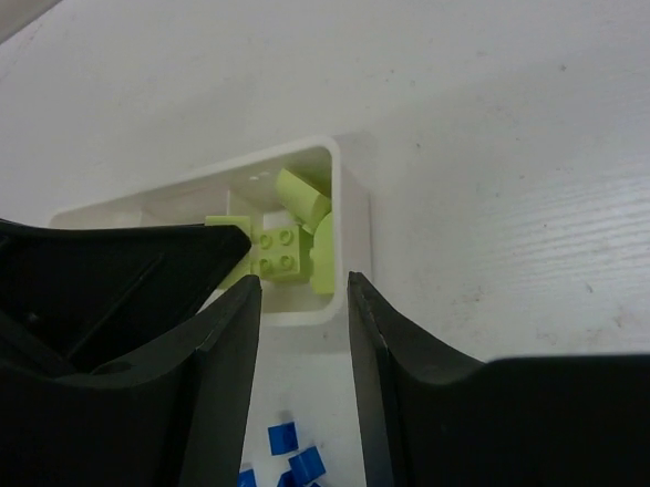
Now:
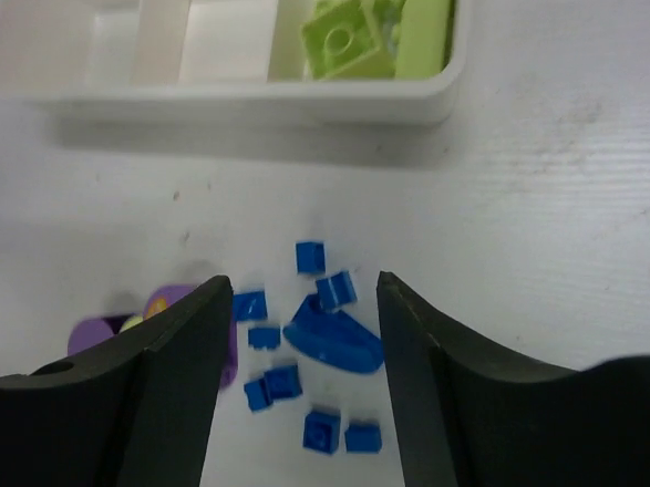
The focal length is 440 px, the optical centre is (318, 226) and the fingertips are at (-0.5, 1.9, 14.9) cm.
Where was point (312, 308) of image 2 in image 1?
[288, 484]
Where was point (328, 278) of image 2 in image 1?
[298, 455]
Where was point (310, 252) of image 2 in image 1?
[280, 435]
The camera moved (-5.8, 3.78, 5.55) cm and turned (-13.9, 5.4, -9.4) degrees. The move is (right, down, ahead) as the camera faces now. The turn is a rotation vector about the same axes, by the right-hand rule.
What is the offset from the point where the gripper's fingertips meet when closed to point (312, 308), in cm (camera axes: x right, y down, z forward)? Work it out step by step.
Same point in image 1: (288, 484)
Lens distortion: small
With the camera's turn undone = (288, 484) rotated by (13.9, -5.4, 9.4) degrees = (221, 349)
Disparity in x = 221 − 312 = -91 px
Pixels from centre = 221 − 318 = -97 px
Depth = (focal length × move right − pixels from centre × move ahead) ÷ disparity = (440 × (-5.8) − (-97) × 5.55) ÷ (-91) = (-2552 − (-538.35)) ÷ (-91) = -2013.65 ÷ (-91) = 22.1 cm
Right of the camera = (x − centre x) × depth ÷ focal length = (312 − 318) × 22.1 ÷ 440 = -0.3 cm
Down from the camera = (y − centre y) × depth ÷ focal length = (308 − 226) × 22.1 ÷ 440 = 4.1 cm
From the fingertips = (right, down, depth) − fingertips = (-0.3, 4.1, 22.1) − (-0.5, 1.9, 14.9) = (0.2, 2.2, 7.2) cm
Is that point where the fingertips would close? no
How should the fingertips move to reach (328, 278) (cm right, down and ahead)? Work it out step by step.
Same point in image 1: (298, 455)
Lens distortion: small
With the camera's turn undone = (298, 455) rotated by (13.9, -5.4, 9.4) degrees = (234, 326)
Disparity in x = 234 − 328 = -94 px
Pixels from centre = 234 − 318 = -84 px
Depth = (focal length × move right − pixels from centre × move ahead) ÷ disparity = (440 × (-5.8) − (-84) × 5.55) ÷ (-94) = (-2552 − (-466.2)) ÷ (-94) = -2085.8 ÷ (-94) = 22.2 cm
Right of the camera = (x − centre x) × depth ÷ focal length = (328 − 318) × 22.2 ÷ 440 = 0.5 cm
Down from the camera = (y − centre y) × depth ÷ focal length = (278 − 226) × 22.2 ÷ 440 = 2.6 cm
From the fingertips = (right, down, depth) − fingertips = (0.5, 2.6, 22.2) − (-0.5, 1.9, 14.9) = (1.0, 0.7, 7.3) cm
Is that point where the fingertips would close? no
